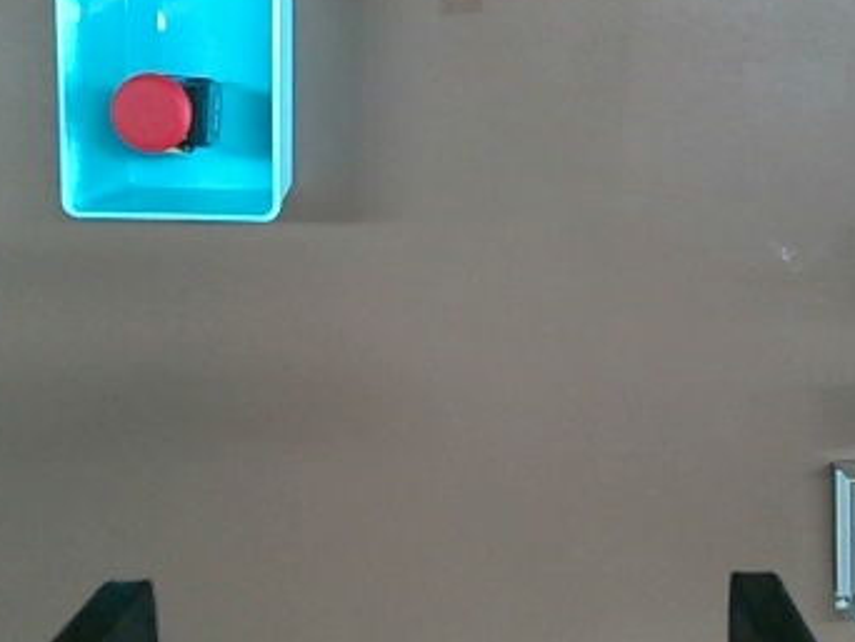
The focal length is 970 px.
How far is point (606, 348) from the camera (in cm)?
57.7
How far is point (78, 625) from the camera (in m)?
0.133
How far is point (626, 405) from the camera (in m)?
0.582
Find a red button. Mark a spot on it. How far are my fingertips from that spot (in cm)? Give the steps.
Where the fingertips would meet: at (449, 599), depth ≈ 16.4 cm
Red button: at (148, 111), depth ≈ 46.9 cm
Ahead = object depth - fingertip depth = 46.9 - 16.4 = 30.5 cm
Right of the fingertips ≈ -16.5 cm
Down from the fingertips ≈ -12.2 cm
Distance = sqrt(ahead^2 + right^2 + down^2) = sqrt(30.5^2 + (-16.5)^2 + (-12.2)^2) = 36.8 cm
